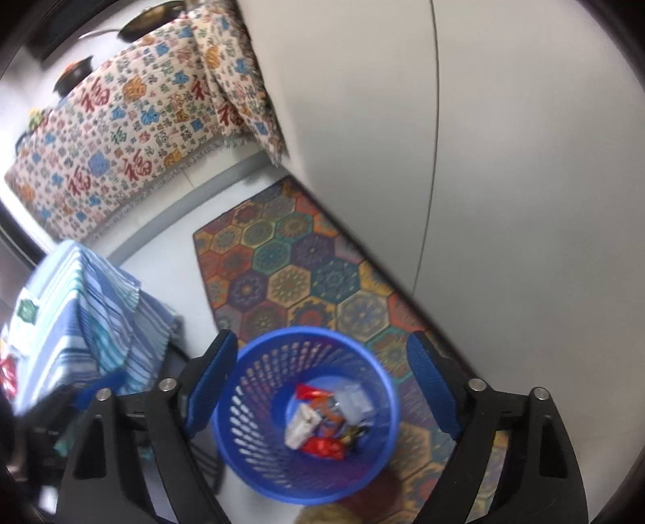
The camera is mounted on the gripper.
pixel (228, 153) depth (from camera) ... 92 cm
Euclidean distance pixel (232, 295) to pixel (375, 384) ... 52 cm
front-most of pixel (232, 295), pixel (184, 363) ... pixel (184, 363)
